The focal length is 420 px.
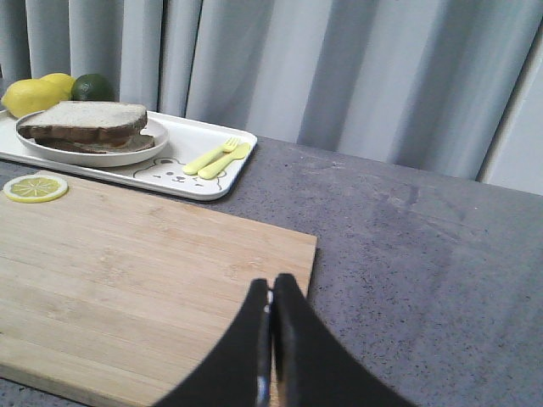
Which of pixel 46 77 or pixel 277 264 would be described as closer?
pixel 277 264

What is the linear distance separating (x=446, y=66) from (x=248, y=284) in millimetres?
548

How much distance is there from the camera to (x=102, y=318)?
0.30 metres

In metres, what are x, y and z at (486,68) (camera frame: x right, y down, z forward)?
(0.351, -0.202, 0.679)

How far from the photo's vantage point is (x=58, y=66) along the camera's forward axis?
846 mm

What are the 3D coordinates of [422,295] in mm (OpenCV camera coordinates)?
(150, 100, 412)

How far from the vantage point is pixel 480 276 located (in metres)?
0.46

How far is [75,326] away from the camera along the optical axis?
291 mm

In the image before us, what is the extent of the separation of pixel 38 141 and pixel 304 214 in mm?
350

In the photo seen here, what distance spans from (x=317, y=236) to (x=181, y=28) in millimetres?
464

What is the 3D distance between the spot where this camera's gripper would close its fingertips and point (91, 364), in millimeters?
204

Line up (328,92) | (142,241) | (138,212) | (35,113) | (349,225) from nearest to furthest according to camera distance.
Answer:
(142,241) < (138,212) < (349,225) < (35,113) < (328,92)

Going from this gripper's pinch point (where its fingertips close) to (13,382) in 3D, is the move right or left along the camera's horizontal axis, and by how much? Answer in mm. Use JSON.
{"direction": "left", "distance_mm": 163}

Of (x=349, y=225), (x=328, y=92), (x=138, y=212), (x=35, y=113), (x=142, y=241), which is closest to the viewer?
(x=142, y=241)

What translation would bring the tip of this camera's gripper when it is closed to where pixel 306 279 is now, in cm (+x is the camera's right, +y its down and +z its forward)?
(3.1, 4.5, 26.1)

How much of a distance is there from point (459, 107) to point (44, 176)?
64.2cm

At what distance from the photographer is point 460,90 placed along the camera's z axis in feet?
2.34

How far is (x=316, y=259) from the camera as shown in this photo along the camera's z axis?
1.438ft

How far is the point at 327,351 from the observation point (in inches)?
2.98

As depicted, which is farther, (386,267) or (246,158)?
(246,158)

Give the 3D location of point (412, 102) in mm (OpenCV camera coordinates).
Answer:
(244, -155, 712)

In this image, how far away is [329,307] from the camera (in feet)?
1.22

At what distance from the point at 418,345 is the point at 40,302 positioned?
0.974 feet

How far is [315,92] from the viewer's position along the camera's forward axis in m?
0.75

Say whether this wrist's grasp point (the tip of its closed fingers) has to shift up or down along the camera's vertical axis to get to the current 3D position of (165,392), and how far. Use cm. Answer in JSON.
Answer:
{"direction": "down", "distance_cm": 8.9}

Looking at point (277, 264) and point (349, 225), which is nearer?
point (277, 264)

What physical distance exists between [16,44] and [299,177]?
638 millimetres
